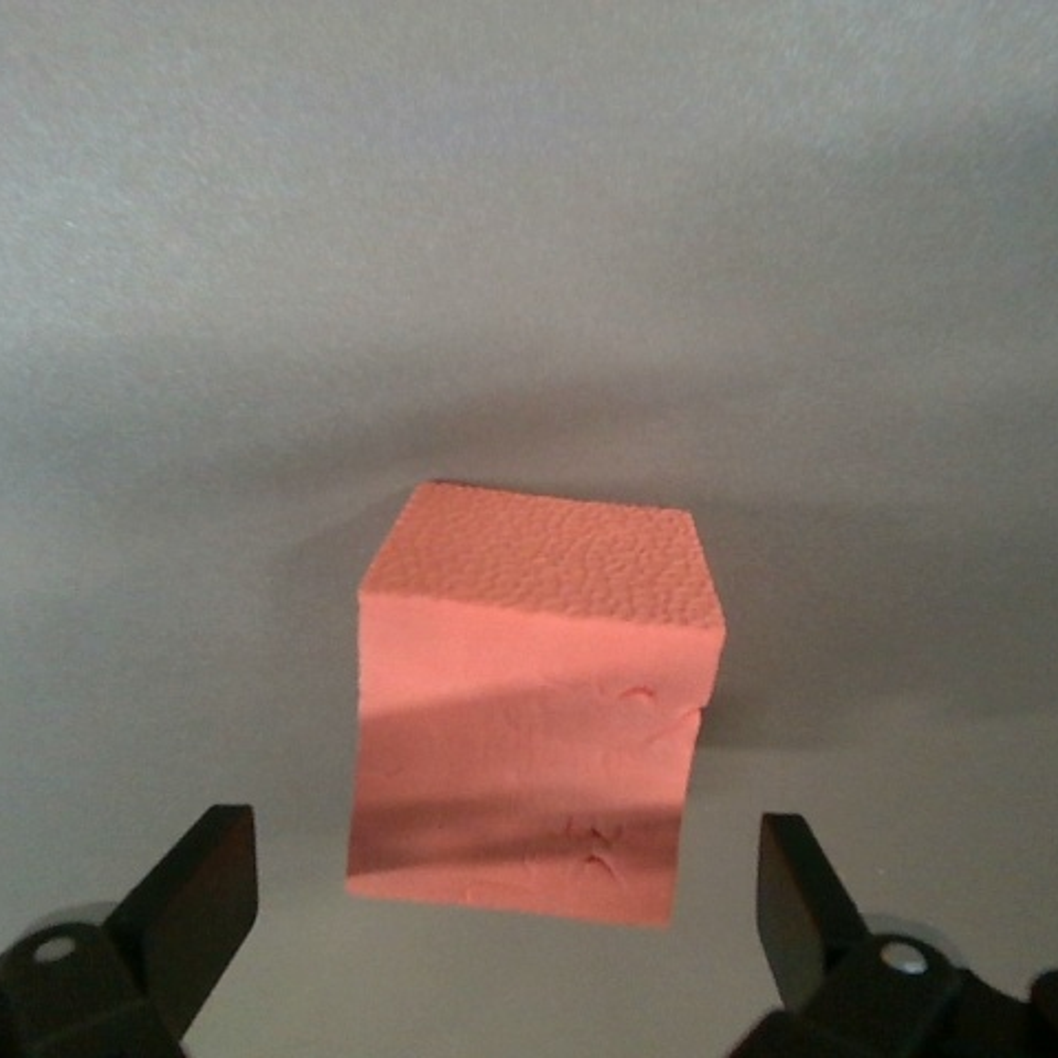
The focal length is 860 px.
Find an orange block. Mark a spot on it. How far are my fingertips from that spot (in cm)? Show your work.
Where the fingertips would meet: at (508, 861), depth ≈ 16.4 cm
Orange block: at (543, 633), depth ≈ 12.9 cm
Ahead = object depth − fingertip depth = 12.9 − 16.4 = -3.5 cm
Right of the fingertips ≈ 0.7 cm
Down from the fingertips ≈ -4.8 cm
Total distance = √(ahead² + right² + down²) = √((-3.5)² + 0.7² + (-4.8)²) = 6.0 cm
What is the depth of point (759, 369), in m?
0.171
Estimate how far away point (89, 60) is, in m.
0.156
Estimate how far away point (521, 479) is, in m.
0.182
